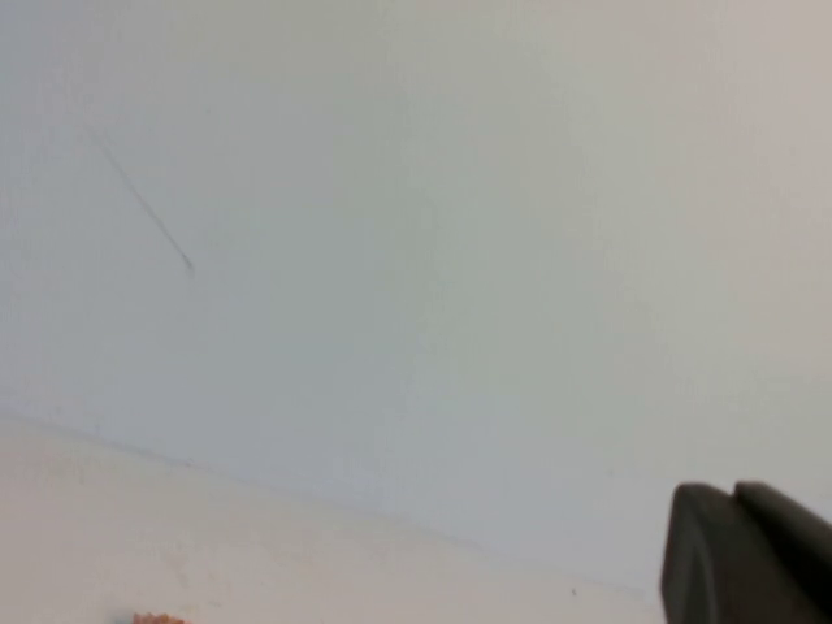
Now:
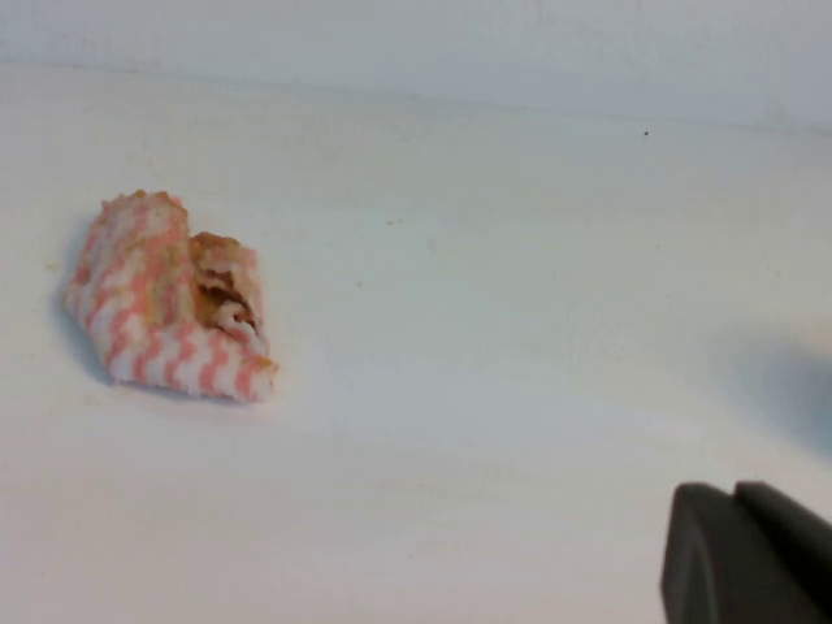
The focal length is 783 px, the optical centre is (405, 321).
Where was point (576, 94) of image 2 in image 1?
[528, 550]
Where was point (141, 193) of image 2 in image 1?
[165, 617]
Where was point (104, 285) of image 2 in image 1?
out of view
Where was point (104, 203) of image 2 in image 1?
[136, 616]
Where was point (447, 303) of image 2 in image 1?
out of view
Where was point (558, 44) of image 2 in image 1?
[517, 513]
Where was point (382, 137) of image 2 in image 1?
[365, 566]
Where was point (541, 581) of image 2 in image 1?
out of view
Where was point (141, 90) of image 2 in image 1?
[189, 489]
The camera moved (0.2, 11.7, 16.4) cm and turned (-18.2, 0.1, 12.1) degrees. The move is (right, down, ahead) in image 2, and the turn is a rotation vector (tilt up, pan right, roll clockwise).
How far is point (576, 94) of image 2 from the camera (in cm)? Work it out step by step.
Same point in image 1: (528, 550)
Lens distortion: small
With the camera's turn undone = (528, 550) rotated by (18.2, -0.1, -12.1) degrees = (540, 267)
Disparity in y = 267 - 94 = 173 px
Pixels from centre = 267 - 321 = -54 px
Depth = (focal length · move down - pixels from centre · move ahead) / disparity = (783 · 11.7 - (-54) · 16.4) / 173 = (9161.1 - (-885.6)) / 173 = 10046.7 / 173 = 58.1 cm
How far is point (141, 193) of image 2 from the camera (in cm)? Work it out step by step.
Same point in image 1: (165, 617)
Lens distortion: small
With the camera's turn undone = (165, 617) rotated by (18.2, -0.1, -12.1) degrees = (218, 397)
Disparity in y = 397 - 193 = 204 px
Pixels from centre = 397 - 321 = 76 px
Depth = (focal length · move down - pixels from centre · move ahead) / disparity = (783 · 11.7 - 76 · 16.4) / 204 = (9161.1 - 1246.4) / 204 = 7914.7 / 204 = 38.8 cm
